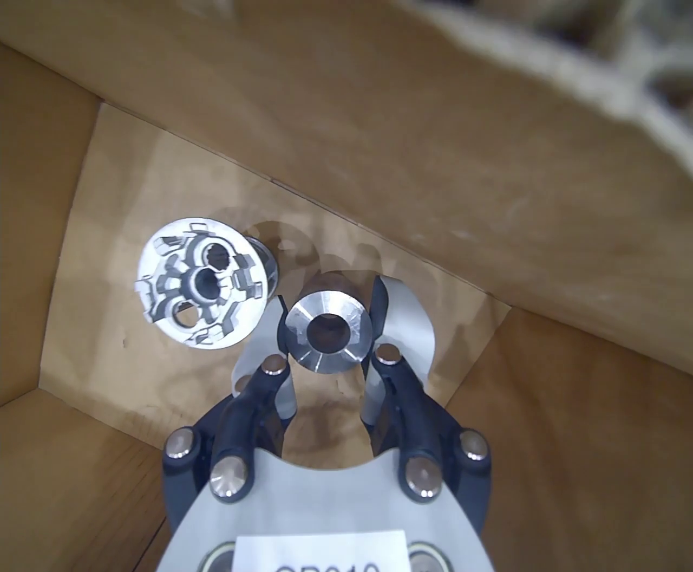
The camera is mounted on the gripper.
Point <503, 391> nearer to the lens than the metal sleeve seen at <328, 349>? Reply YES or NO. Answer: NO.
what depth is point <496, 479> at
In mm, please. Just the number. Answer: 123
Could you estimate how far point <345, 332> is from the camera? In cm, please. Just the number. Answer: 10.7
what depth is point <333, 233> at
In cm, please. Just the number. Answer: 16.3
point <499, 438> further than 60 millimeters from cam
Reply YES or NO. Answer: YES.
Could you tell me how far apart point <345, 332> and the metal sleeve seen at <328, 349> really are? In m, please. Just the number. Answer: 0.009
